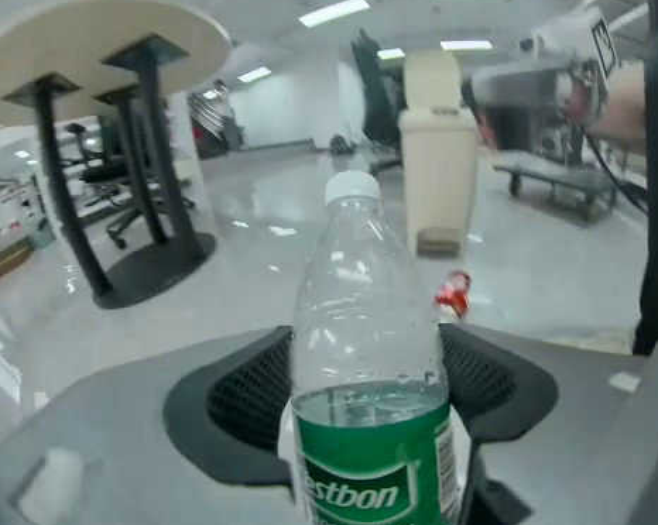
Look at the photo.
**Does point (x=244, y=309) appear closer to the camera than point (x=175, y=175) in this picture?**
Yes

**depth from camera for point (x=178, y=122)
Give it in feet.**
8.1

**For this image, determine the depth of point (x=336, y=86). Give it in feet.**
14.0

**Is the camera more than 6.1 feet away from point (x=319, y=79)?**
Yes

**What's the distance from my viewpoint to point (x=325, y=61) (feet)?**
12.9

